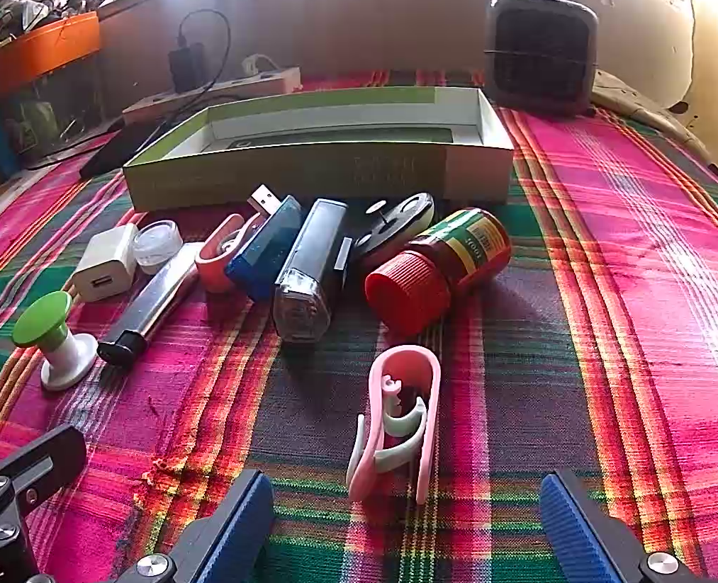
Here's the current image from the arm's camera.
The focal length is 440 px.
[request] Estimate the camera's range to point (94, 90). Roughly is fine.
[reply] 613 millimetres
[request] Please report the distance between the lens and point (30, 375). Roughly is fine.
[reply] 167 millimetres
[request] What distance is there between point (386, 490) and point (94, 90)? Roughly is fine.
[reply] 815 millimetres
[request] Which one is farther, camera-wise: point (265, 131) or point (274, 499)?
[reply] point (265, 131)
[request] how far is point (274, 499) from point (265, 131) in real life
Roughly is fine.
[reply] 335 millimetres
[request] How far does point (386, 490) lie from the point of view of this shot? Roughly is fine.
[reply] 115 millimetres
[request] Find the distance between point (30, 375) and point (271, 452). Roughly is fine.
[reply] 140 millimetres
